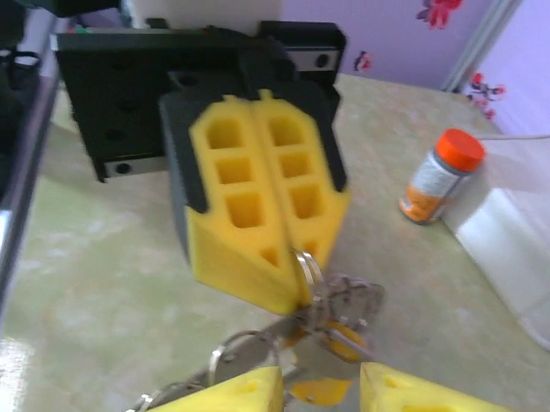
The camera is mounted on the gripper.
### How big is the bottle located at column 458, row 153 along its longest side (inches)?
That's around 4.5 inches.

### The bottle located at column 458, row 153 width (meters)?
0.048 meters wide.

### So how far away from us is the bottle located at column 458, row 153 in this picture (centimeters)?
39.1 centimeters from the camera.

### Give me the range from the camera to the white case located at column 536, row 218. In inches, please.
15.5 inches, roughly.

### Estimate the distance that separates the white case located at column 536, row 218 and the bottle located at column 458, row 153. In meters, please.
Roughly 0.107 meters.

